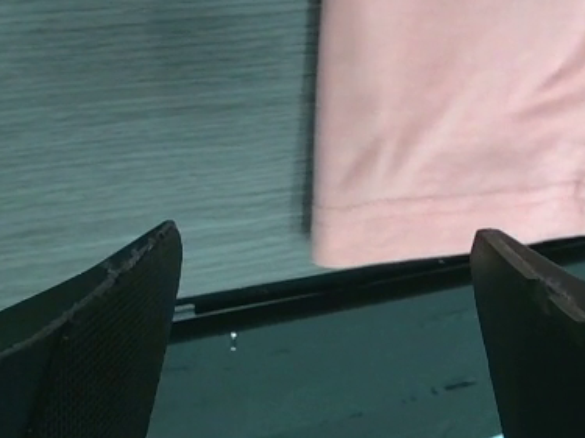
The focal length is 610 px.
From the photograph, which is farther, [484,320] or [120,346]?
[484,320]

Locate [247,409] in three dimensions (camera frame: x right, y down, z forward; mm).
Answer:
(-19, 80, 269)

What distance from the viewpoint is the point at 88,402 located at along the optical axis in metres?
0.10

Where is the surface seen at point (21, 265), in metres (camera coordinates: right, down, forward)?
(-0.089, 0.015, 0.212)

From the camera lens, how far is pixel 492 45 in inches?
7.88

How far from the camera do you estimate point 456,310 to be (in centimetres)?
27.2

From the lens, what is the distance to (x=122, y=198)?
0.681 feet

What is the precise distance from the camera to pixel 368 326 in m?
0.26

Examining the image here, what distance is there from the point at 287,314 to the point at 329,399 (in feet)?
0.18

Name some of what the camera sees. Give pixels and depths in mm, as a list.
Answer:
- shirt (531, 22): 200 mm

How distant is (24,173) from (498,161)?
16.1 centimetres

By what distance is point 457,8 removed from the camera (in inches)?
7.51

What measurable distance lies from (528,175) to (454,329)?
85 millimetres

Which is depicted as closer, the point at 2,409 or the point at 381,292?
the point at 2,409

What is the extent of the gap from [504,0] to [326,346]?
15.5cm

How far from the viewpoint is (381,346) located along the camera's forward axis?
0.890 ft

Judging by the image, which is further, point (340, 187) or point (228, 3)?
point (340, 187)

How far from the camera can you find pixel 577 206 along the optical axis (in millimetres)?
238
